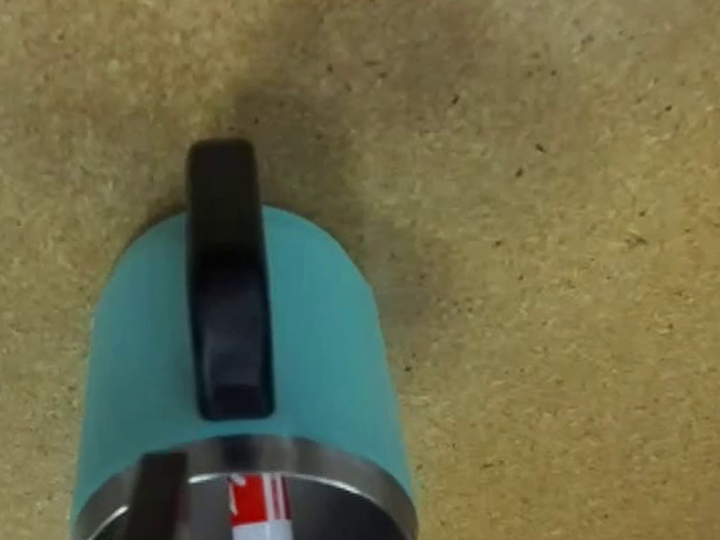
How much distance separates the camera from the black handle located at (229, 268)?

21.6 cm.

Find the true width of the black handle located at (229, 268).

1.7 cm.

